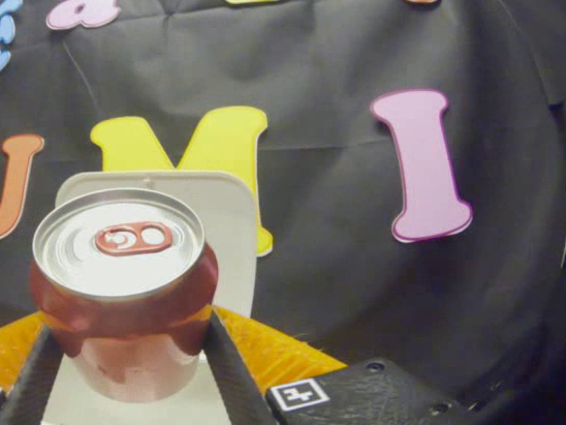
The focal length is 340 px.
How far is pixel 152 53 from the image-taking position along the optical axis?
591 millimetres

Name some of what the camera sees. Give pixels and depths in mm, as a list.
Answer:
- red pop can (124, 292): 81 mm

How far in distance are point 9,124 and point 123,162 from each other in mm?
353

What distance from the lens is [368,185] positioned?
0.571 m

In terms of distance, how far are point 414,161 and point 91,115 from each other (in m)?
0.652

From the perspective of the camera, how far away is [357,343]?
1.847ft

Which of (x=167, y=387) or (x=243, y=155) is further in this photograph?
(x=243, y=155)

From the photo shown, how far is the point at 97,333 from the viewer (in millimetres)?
82

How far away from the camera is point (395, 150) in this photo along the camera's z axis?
0.574 metres

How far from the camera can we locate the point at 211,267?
107mm

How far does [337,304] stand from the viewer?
0.556 m

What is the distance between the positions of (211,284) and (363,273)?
490mm

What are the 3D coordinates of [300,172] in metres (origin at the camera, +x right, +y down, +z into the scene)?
(0.031, -0.077, 0.580)

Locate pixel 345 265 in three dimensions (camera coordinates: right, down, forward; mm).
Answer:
(114, 102, 559)

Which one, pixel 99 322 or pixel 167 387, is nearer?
pixel 99 322

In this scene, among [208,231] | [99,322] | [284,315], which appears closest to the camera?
[99,322]

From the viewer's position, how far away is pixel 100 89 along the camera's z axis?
1.880 ft

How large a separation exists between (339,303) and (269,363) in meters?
0.480
